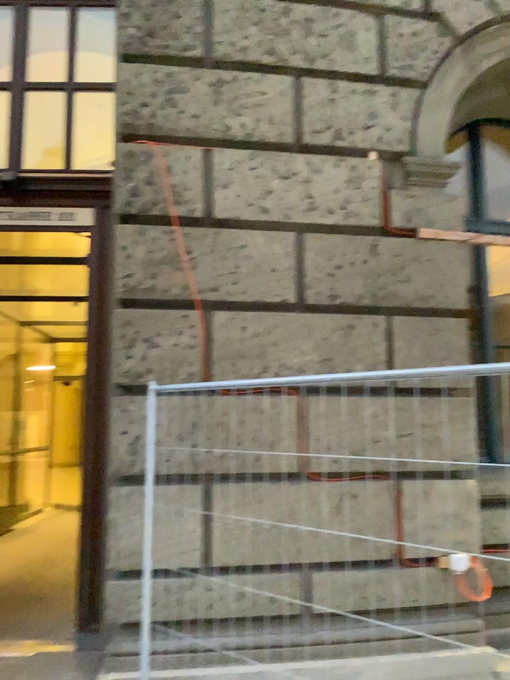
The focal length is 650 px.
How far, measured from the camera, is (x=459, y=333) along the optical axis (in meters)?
4.03

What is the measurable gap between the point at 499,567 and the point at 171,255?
2810 mm

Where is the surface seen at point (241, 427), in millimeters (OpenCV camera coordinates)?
(-78, 507, 3729)

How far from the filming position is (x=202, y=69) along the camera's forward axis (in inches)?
159

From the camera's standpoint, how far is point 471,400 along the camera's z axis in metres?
3.92

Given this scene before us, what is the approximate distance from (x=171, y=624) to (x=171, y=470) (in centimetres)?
85

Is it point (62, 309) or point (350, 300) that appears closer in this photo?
point (350, 300)

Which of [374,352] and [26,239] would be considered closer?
[374,352]

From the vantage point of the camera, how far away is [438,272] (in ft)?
13.3

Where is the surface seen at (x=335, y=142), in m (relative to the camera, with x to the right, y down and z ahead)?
(0.51, -1.26, 4.11)

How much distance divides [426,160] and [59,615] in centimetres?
402

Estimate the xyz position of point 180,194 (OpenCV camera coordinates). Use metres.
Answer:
(-0.45, -0.88, 3.90)

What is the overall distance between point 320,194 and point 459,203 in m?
0.90

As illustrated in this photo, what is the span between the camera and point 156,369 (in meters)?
3.77

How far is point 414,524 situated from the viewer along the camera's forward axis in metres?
3.84

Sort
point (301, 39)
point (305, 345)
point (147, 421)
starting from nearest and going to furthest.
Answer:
point (147, 421) < point (305, 345) < point (301, 39)

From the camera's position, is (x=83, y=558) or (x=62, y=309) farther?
(x=62, y=309)

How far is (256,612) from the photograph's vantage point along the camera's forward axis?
3.58 meters

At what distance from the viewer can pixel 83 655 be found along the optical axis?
389cm

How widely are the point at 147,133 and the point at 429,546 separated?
3.01 metres

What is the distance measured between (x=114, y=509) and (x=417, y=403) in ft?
6.88

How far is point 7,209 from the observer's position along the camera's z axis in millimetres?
4502

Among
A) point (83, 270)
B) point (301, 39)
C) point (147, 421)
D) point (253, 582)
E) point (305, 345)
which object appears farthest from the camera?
point (83, 270)
